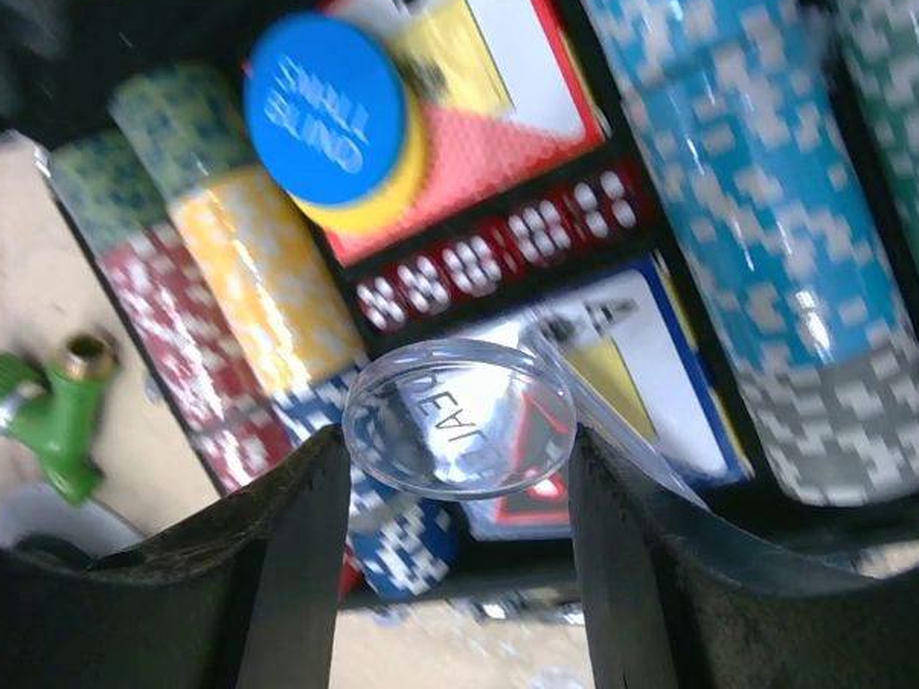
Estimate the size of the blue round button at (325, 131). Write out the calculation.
Real span ~ 4.9 cm
Opposite edges: (325, 16), (325, 205)
Span in pixels = 205 - 16 = 189 px
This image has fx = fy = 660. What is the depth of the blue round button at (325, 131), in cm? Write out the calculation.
Depth = focal length * real span / span in pixels = 660 * 4.9 / 189 = 17.1 cm
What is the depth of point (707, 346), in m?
0.169
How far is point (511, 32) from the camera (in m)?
0.161
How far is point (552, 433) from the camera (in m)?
0.152
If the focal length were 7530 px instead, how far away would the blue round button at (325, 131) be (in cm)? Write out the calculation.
Depth = focal length * real span / span in pixels = 7530 * 4.9 / 189 = 195.2 cm
